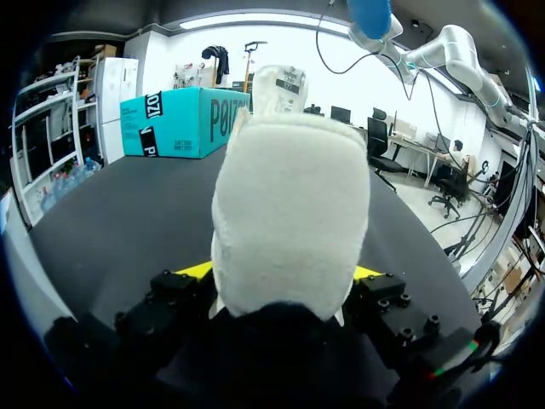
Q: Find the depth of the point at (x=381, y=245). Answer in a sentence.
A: The depth of the point at (x=381, y=245) is 17.9 centimetres.
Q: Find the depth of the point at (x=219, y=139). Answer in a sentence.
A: The depth of the point at (x=219, y=139) is 43.4 centimetres.
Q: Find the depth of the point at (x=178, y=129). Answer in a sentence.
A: The depth of the point at (x=178, y=129) is 32.5 centimetres.
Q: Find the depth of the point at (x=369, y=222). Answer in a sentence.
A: The depth of the point at (x=369, y=222) is 21.8 centimetres.
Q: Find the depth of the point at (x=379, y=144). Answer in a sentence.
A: The depth of the point at (x=379, y=144) is 201.3 centimetres.
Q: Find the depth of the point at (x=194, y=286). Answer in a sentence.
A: The depth of the point at (x=194, y=286) is 6.8 centimetres.
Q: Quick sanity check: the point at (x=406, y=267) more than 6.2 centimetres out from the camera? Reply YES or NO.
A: YES.
